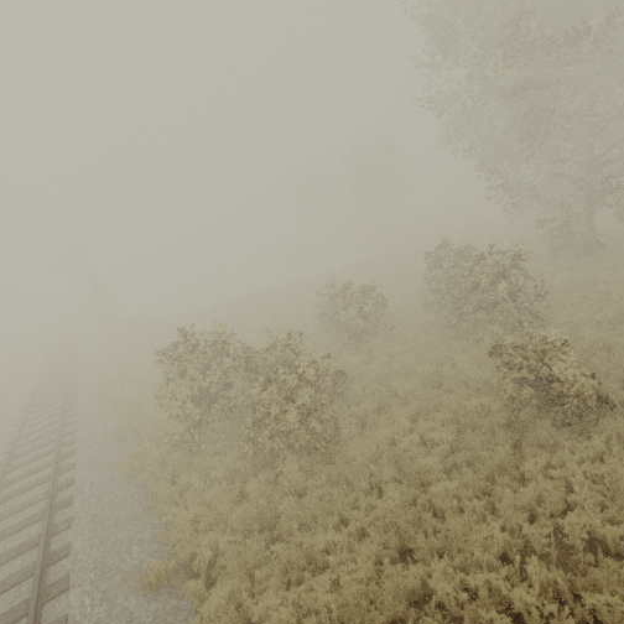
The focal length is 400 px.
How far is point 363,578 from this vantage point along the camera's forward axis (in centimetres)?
604

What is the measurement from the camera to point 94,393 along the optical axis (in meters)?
18.3

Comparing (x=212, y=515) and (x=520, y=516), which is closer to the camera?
(x=520, y=516)

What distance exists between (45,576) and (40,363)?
25.9 metres

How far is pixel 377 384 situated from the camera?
39.4 ft

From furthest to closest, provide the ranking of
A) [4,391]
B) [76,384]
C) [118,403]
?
[4,391], [76,384], [118,403]

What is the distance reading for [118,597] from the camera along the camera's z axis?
7.08 metres

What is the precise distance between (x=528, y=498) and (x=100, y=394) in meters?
17.8

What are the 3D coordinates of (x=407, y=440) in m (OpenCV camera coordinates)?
(2.16, 2.85, 8.91)

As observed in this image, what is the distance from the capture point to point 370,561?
259 inches

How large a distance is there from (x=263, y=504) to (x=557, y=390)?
20.9ft

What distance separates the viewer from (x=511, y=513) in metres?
6.58

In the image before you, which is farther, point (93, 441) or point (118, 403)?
point (118, 403)

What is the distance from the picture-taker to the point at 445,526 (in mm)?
6360

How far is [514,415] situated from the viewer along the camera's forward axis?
9.27 m

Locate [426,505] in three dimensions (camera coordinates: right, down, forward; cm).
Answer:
(218, 366, 757)

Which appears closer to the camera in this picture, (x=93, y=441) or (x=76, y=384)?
(x=93, y=441)

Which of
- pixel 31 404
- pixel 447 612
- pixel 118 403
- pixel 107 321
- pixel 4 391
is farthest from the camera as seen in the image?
pixel 107 321

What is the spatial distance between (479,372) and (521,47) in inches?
459

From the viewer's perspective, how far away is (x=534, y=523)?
678cm

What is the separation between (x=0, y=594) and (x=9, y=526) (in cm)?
248
